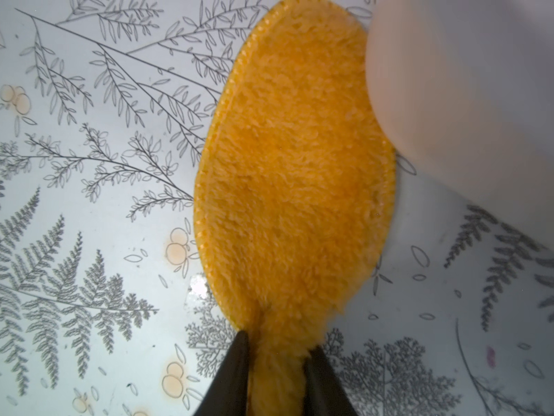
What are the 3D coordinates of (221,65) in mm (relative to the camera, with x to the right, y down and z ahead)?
(-24, -58, 102)

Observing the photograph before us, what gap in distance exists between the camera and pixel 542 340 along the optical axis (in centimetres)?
9.3

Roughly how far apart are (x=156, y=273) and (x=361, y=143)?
10.6cm

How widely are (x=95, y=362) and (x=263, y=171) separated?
12.2 cm

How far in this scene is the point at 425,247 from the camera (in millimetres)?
96

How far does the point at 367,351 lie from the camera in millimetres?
99

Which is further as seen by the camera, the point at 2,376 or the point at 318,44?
the point at 2,376

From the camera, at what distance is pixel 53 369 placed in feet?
0.38

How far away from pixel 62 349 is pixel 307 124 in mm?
157

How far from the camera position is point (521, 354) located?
0.09 meters

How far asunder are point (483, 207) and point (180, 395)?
0.15 meters

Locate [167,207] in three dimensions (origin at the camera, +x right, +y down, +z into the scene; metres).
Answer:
(-0.051, 0.000, 0.107)

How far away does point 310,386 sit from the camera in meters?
0.07

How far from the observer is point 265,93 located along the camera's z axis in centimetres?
9.5

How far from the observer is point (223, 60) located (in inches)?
4.03

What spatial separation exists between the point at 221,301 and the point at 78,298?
78 millimetres

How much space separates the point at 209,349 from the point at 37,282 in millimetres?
95

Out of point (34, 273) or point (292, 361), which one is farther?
point (34, 273)

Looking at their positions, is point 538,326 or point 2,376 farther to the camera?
point 2,376

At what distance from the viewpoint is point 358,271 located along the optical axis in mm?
94

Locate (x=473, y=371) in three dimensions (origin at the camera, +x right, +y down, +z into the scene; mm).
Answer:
(79, 62, 95)
